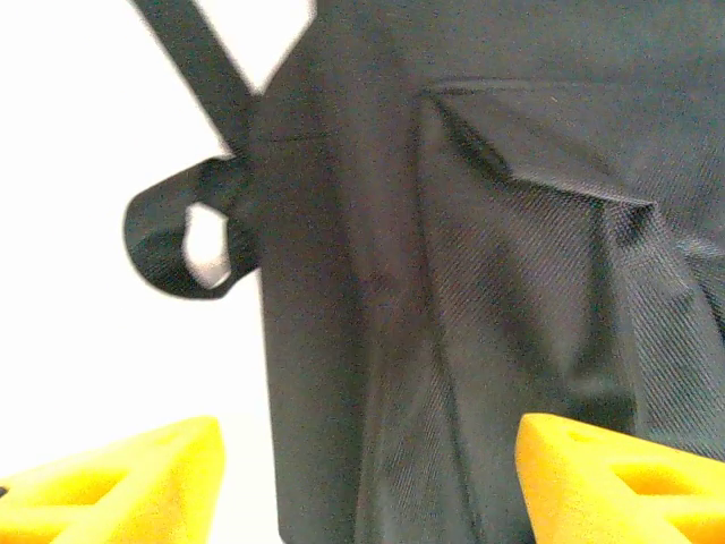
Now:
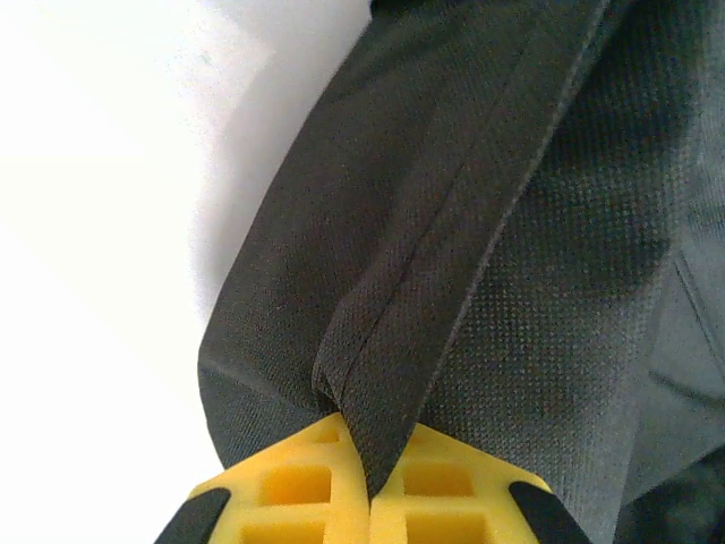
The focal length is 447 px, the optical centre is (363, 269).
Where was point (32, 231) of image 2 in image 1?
out of view
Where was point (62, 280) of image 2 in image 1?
out of view
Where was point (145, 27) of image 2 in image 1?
[30, 255]
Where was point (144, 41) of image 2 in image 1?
[29, 266]
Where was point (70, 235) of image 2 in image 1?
out of view
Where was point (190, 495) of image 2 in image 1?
on the gripper
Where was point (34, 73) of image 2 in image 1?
out of view
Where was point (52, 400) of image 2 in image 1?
out of view
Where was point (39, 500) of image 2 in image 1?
out of view
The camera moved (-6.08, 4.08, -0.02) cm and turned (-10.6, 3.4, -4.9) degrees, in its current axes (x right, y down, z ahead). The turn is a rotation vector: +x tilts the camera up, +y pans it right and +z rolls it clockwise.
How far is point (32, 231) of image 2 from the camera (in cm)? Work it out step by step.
Match in image 1: out of view, so can't triangulate
Depth ~ 16.7 cm
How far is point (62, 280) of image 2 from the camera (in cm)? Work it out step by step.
Match in image 1: out of view, so can't triangulate
Depth ~ 17.5 cm
